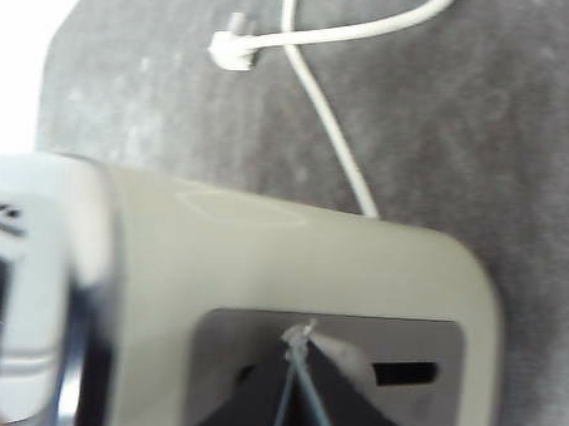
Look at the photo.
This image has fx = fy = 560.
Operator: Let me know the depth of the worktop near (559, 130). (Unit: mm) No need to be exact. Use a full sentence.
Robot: The worktop near (559, 130) has a depth from the camera of 229 mm.
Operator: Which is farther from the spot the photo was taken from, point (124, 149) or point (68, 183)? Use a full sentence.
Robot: Given point (124, 149) and point (68, 183), the farther one from the lens is point (124, 149).
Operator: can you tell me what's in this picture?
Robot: a gripper is reaching toward the panel of a cream appliance that looks like a toaster, with a white cord and plug lying on the grey surface behind it.
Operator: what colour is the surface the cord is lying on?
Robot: mottled grey
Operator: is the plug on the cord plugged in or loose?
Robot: the plug is loose, just lying on the surface.
